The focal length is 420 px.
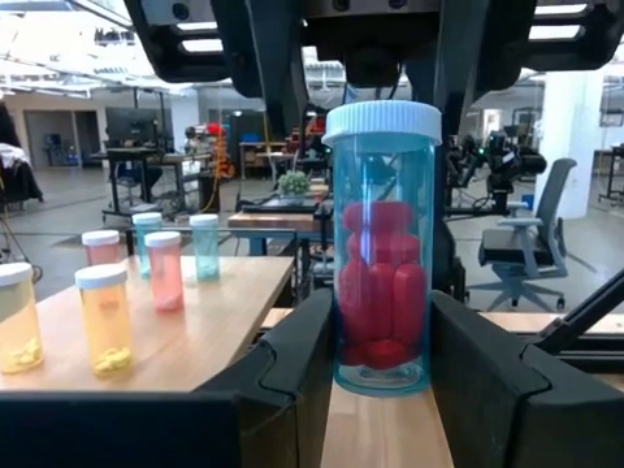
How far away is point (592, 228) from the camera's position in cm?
407.0

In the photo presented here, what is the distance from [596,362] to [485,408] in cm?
52.2

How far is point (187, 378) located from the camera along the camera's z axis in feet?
0.81

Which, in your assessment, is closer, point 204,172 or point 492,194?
point 492,194

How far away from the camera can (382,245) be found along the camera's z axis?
3.66 inches

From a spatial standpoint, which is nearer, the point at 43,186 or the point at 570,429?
the point at 570,429

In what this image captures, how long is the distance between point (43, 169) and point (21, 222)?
70.8 centimetres

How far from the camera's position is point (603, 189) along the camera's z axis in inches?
192.02

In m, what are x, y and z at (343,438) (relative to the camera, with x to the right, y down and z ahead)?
(0.030, 0.193, 0.393)

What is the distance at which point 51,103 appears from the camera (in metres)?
4.92

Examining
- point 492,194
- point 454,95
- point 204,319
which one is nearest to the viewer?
point 454,95

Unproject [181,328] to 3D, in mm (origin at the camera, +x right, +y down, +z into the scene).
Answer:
(-94, 68, 312)

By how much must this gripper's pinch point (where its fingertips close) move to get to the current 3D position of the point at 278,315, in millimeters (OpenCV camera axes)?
(-69, 105, 546)

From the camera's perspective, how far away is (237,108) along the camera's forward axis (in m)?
4.92

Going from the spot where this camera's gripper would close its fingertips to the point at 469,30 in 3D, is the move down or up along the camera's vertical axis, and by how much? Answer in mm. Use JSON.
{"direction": "up", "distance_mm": 83}

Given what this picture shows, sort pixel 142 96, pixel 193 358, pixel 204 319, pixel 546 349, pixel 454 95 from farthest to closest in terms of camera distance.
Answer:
pixel 142 96
pixel 546 349
pixel 204 319
pixel 193 358
pixel 454 95

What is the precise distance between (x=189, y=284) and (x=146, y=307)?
0.06 meters

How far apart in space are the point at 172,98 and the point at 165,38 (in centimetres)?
513.2

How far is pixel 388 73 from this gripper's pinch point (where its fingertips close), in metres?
0.11

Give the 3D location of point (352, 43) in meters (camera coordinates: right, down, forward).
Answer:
(0.017, -0.080, 0.176)

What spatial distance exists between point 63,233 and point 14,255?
792 mm

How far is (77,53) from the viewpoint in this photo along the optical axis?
15.867ft

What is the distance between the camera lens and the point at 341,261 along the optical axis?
9.8cm

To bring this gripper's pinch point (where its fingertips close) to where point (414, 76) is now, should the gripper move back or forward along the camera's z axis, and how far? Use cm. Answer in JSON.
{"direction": "forward", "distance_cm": 7.3}

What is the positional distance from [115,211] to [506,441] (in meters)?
5.45

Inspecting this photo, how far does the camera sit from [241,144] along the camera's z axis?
4.84m

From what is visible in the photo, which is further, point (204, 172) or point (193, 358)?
point (204, 172)
